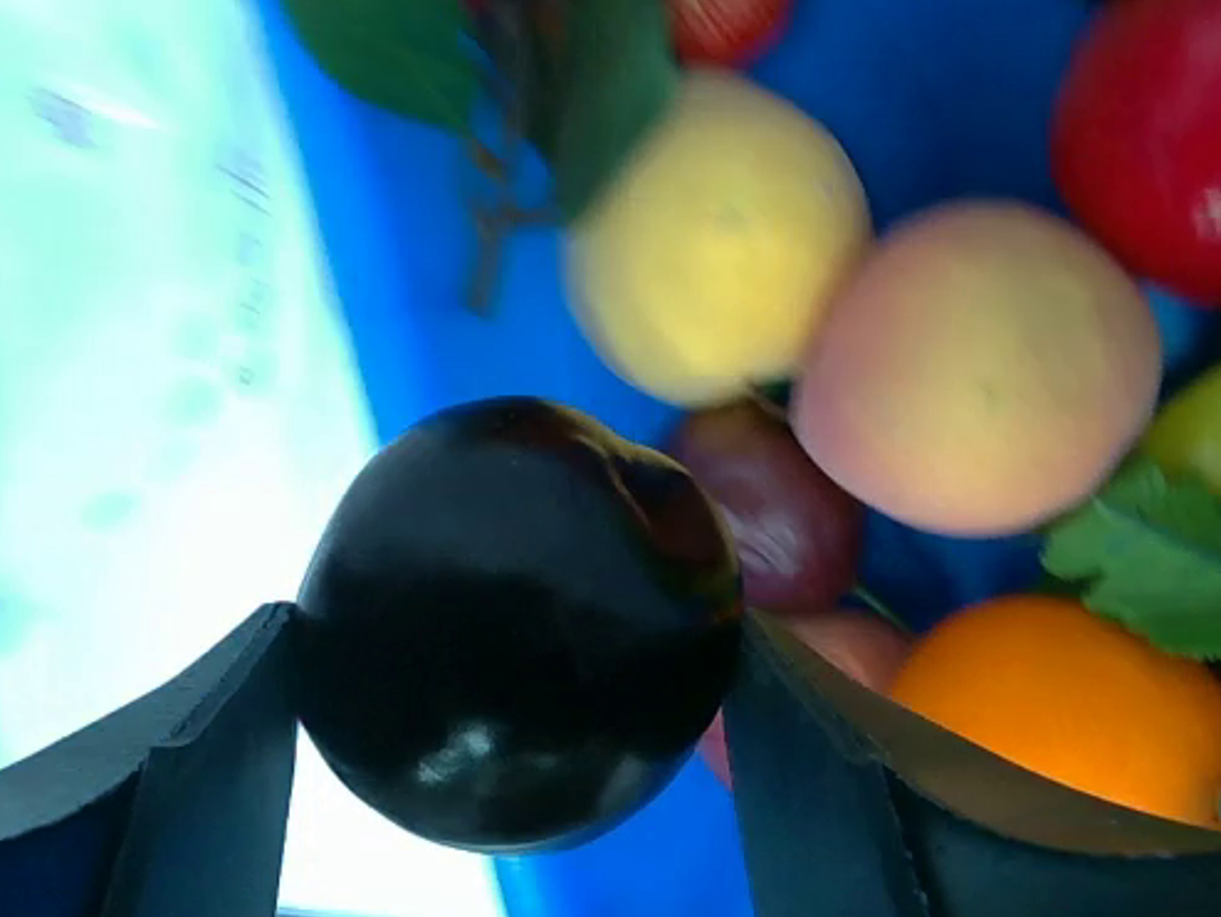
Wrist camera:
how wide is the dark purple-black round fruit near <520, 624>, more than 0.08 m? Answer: no
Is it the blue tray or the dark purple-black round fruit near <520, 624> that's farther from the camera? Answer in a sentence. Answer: Between the blue tray and the dark purple-black round fruit near <520, 624>, the greater distance from the camera belongs to the blue tray.
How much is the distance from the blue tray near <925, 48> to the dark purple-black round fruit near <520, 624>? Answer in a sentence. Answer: The vector from the blue tray near <925, 48> to the dark purple-black round fruit near <520, 624> has a length of 0.227 m.
